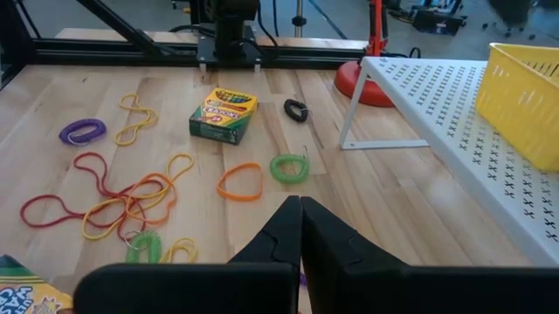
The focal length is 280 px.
range to the spot at (308, 55) ... 0.640 m
distance camera to the spot at (118, 57) ... 0.533 m
depth at the spot at (187, 169) ... 0.360 m
dist the spot at (28, 190) to the spot at (118, 57) ... 0.319 m
distance between the spot at (308, 55) and the spot at (187, 169) ... 0.418 m
camera range to the spot at (341, 98) ... 0.539 m
